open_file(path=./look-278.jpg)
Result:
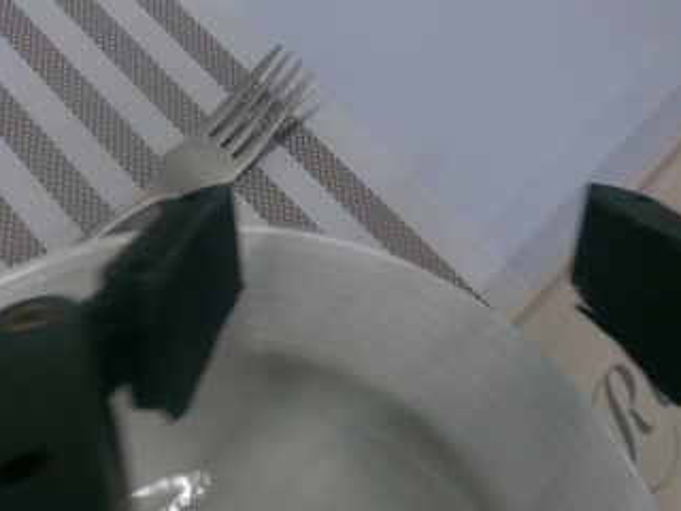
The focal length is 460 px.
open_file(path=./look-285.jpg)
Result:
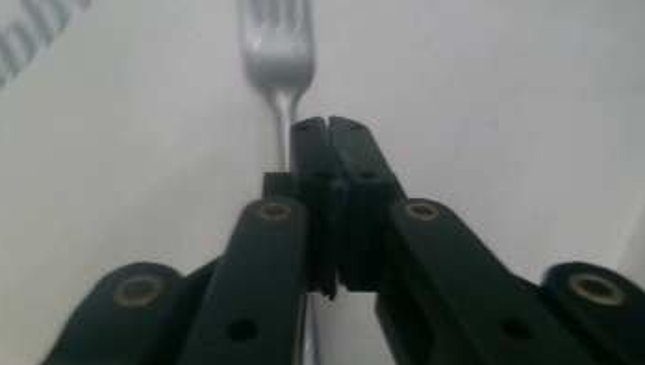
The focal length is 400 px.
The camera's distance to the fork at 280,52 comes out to 13.5cm.
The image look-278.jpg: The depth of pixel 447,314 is 11.2cm.
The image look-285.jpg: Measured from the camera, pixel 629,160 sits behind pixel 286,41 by 3.0cm.
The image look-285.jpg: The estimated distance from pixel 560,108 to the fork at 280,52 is 11.0cm.
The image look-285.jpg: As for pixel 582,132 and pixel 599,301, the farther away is pixel 582,132.
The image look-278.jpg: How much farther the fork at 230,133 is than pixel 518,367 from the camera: 5.8cm.
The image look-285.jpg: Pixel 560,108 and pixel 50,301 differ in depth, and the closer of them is pixel 50,301.
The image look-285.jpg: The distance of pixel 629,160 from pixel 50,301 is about 20.9cm.
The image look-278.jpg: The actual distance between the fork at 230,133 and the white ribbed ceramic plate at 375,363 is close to 9.9cm.
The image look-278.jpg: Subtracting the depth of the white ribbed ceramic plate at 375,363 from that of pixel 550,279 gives 3.4cm.
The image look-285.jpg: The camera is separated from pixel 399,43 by 14.7cm.
